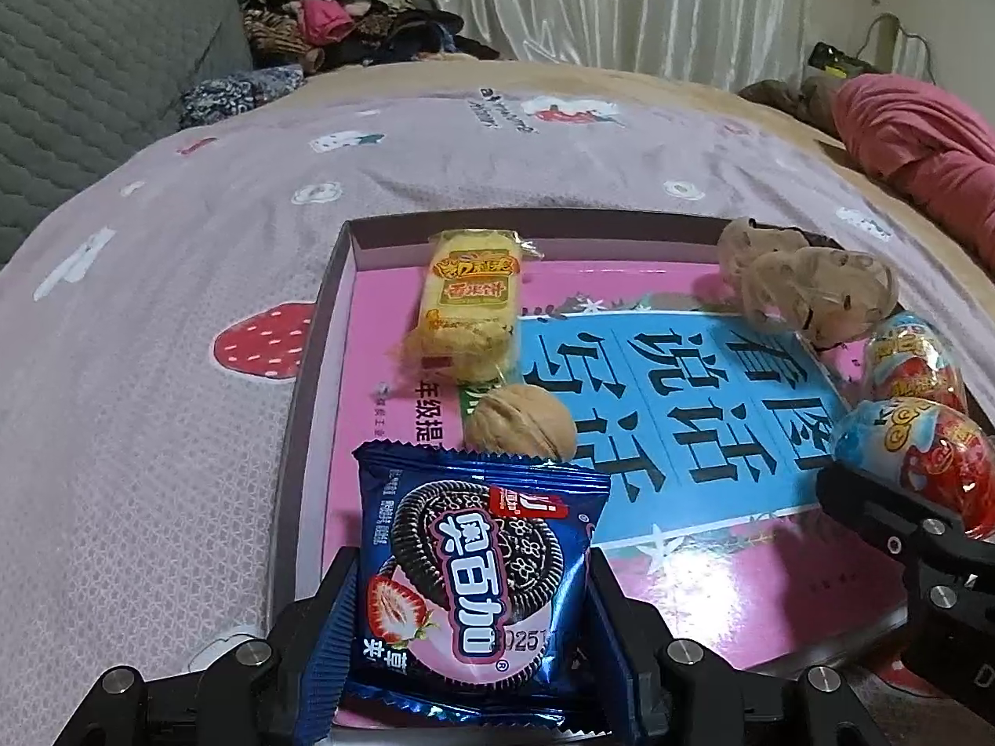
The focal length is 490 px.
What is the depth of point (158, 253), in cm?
26.4
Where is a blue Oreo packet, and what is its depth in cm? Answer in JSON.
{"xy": [473, 569], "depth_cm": 10.3}
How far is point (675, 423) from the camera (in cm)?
17.2
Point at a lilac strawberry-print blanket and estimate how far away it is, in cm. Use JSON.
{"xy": [89, 365], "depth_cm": 19.2}
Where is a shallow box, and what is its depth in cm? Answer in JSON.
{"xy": [306, 398], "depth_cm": 15.0}
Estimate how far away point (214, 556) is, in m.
0.135
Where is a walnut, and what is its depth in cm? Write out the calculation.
Location: (520, 423)
Endpoints: (466, 413), (575, 426)
Size in pixels = √((575 − 466)² + (426 − 413)²) = 110 px
Actual size ≈ 3.4 cm
Distance from the camera = focal length × actual size / size in pixels = 490 × 3.4 / 110 = 15.1 cm
